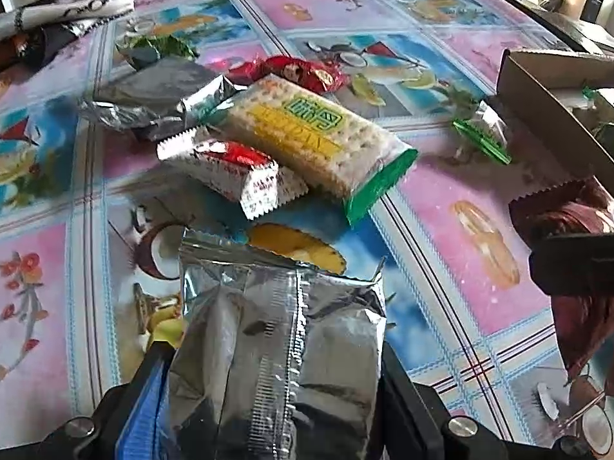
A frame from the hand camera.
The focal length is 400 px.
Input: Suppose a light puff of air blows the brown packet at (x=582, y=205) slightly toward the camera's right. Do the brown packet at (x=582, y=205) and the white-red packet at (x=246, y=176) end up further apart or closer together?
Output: further apart
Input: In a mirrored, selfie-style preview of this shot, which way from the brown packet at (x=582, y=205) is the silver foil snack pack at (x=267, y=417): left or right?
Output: right
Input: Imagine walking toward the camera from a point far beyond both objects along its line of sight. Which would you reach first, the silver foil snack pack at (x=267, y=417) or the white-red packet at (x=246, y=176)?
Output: the white-red packet
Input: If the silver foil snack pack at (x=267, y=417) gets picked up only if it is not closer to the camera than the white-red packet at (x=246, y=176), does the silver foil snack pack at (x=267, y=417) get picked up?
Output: no
